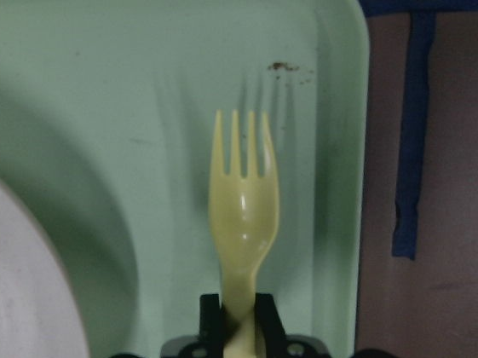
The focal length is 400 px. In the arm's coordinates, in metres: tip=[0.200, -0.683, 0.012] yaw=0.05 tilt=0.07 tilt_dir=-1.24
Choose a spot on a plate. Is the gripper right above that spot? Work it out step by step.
Plate: at (7, 326)
Where the gripper would land: (236, 321)
Error right in the picture ≈ -0.096 m
Error up in the picture ≈ -0.003 m
Picture right, in the arm's axes = (cos(yaw), sin(yaw)) = (cos(0.05), sin(0.05)) = (0.999, 0.050)
Picture up, in the arm's axes = (-sin(yaw), cos(yaw)) = (-0.050, 0.999)
Move = error right × picture right + error up × picture up = -0.096 × (0.999, 0.050) + (-0.003) × (-0.050, 0.999) = (-0.096, -0.008) m
Goal = tip + move = (0.200, -0.683) + (-0.096, -0.008) = (0.104, -0.691) m
Distance to move = √((-0.096)² + (-0.008)²) = 0.096 m
Lined up (within 0.02 m)? 0.096 ≥ 0.02, so no
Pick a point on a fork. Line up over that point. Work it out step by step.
Fork: at (244, 200)
Where the gripper would land: (236, 321)
Error right in the picture ≈ 0.003 m
Error up in the picture ≈ 0.051 m
Picture right, in the arm's axes = (cos(yaw), sin(yaw)) = (cos(0.05), sin(0.05)) = (0.999, 0.050)
Picture up, in the arm's axes = (-sin(yaw), cos(yaw)) = (-0.050, 0.999)
Move = error right × picture right + error up × picture up = 0.003 × (0.999, 0.050) + 0.051 × (-0.050, 0.999) = (0.000, 0.051) m
Goal = tip + move = (0.200, -0.683) + (0.000, 0.051) = (0.200, -0.632) m
Distance to move = √(0.000² + 0.051²) = 0.051 m
Lined up already (within 0.02 m)? 0.051 ≥ 0.02, so no
